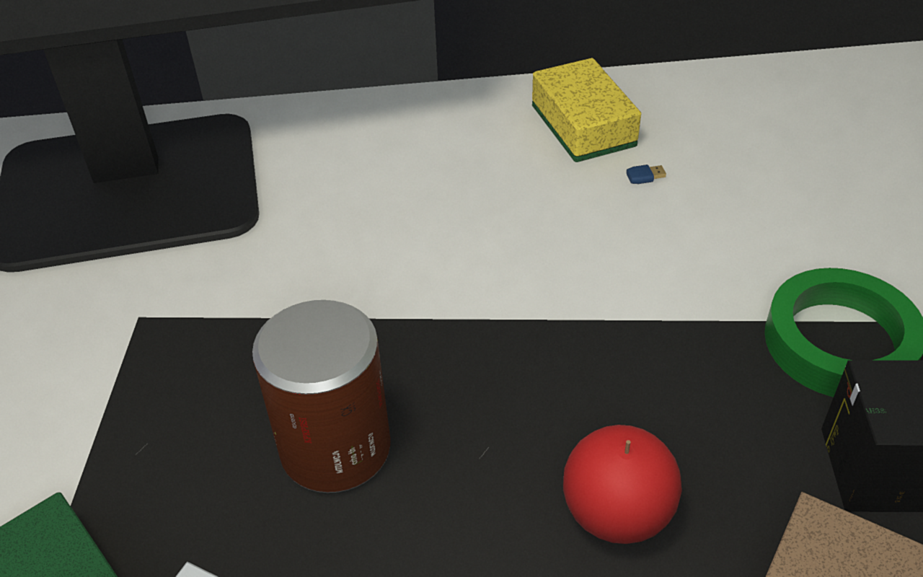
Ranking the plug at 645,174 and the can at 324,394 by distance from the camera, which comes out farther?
The plug.

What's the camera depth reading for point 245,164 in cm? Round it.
87 centimetres.

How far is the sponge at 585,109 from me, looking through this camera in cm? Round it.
86 centimetres.

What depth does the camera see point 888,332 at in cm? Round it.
72 centimetres.

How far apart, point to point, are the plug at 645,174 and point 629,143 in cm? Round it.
5 centimetres.

